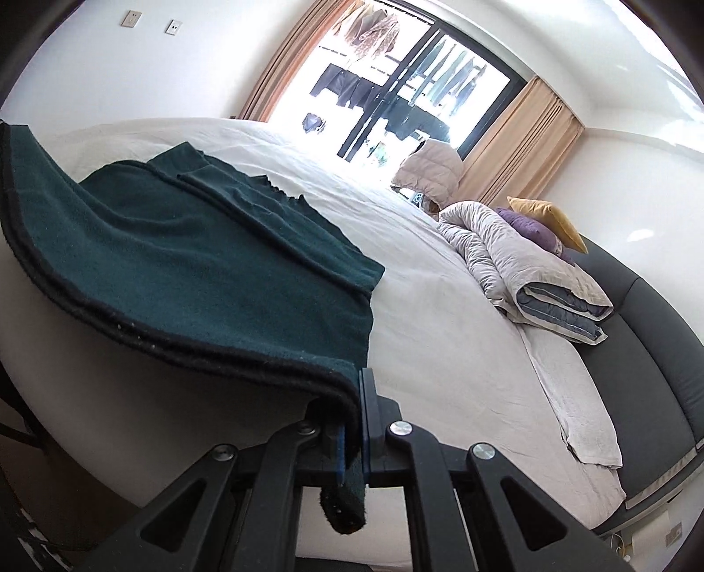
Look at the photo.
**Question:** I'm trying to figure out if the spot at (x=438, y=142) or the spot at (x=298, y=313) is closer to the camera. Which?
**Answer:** the spot at (x=298, y=313)

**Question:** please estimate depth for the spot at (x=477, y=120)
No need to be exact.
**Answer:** ~1.96 meters

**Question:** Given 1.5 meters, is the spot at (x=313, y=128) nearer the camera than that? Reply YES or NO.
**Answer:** NO

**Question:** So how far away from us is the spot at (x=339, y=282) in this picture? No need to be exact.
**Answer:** ~0.36 meters

